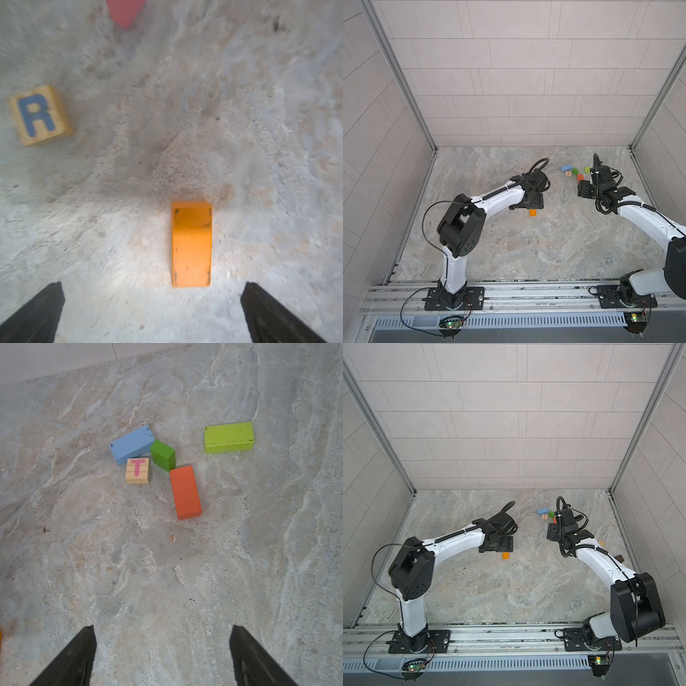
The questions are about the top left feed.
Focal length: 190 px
What is the distance that the fingertips are from the orange-yellow rectangular wooden block at (x=191, y=243) in centimeters?
=> 5.3 cm
Relative to the gripper, how far over to the left or right is the pink wooden block at (x=125, y=12) in centimeters?
=> left: 1.6 cm
In the robot's wrist image, does the tool tip move up or down to aim at the pink wooden block at (x=125, y=12)?
=> up
Compute the distance along the gripper's forward axis from the finger tips to the pink wooden block at (x=125, y=12). [centimeters]
=> 10.0 cm
